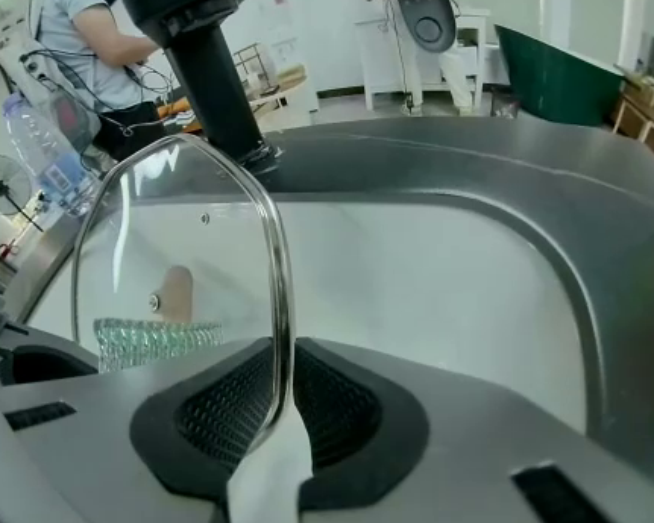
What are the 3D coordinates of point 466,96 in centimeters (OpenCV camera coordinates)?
(112.9, -119.9, 136.0)

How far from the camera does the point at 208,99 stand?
11.6 cm

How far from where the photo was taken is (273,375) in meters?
0.110

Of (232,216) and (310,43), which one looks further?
(310,43)

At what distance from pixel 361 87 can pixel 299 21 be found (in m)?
0.892

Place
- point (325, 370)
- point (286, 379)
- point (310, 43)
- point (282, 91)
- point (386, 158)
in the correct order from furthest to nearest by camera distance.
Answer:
point (310, 43)
point (282, 91)
point (386, 158)
point (286, 379)
point (325, 370)

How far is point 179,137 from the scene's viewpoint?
0.135 m

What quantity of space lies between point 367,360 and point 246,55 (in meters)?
2.813

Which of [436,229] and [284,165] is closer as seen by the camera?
[436,229]

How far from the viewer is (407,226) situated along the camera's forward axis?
118 mm

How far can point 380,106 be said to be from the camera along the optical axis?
1.730 meters

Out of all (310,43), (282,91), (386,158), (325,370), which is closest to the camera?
(325,370)

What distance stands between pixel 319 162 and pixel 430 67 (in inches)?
79.54

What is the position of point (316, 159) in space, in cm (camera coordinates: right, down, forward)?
(-0.6, -7.0, 14.6)

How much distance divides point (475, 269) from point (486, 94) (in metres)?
2.473

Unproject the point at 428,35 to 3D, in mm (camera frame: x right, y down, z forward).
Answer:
(788, -1504, 1075)

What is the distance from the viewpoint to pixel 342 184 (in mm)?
130

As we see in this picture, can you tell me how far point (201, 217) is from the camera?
0.477ft

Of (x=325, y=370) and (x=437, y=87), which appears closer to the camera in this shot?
(x=325, y=370)

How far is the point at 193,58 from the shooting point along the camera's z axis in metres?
0.093

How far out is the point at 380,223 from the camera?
12.2 centimetres

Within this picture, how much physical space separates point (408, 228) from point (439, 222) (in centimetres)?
1.6

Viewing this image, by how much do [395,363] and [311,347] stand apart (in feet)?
0.120
